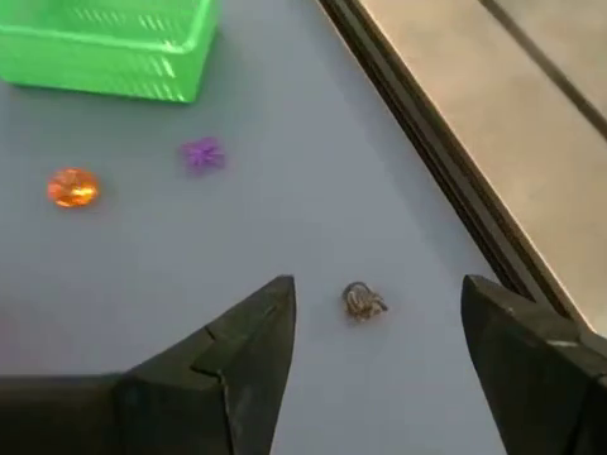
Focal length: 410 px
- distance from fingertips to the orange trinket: 22 cm
